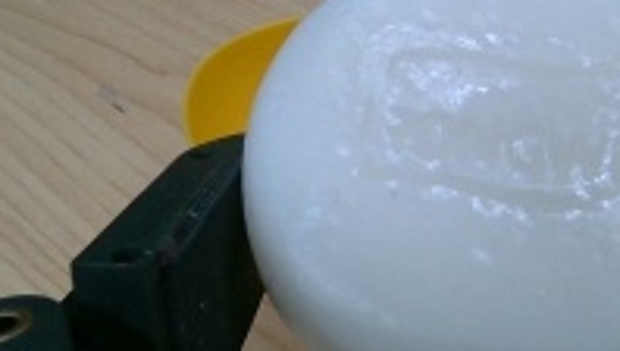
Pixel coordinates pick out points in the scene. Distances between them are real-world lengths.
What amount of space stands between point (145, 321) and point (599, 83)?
0.053 meters

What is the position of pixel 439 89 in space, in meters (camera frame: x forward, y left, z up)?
(0.074, -0.014, 0.010)

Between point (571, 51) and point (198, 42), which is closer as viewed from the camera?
point (571, 51)

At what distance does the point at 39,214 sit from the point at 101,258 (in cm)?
18.8

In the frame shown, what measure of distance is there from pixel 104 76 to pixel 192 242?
0.218 m

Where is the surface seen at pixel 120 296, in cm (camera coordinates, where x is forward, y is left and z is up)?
(7.1, 1.8, -1.2)

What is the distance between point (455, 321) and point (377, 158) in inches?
0.75

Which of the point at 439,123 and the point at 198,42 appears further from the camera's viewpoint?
the point at 198,42

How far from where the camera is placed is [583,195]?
0.067 metres

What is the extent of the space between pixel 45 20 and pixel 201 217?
25.5cm

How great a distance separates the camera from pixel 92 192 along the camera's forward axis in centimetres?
24.8

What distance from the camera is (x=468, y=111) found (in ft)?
0.237

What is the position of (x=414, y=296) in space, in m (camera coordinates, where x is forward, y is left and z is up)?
(0.068, -0.011, -0.012)

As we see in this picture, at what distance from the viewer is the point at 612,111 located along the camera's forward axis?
0.227 ft

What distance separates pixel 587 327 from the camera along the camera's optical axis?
63 mm

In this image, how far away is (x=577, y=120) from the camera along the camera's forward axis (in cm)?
6.9

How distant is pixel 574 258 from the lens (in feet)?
0.214

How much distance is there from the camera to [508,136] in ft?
0.230

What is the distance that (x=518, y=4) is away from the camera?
77mm
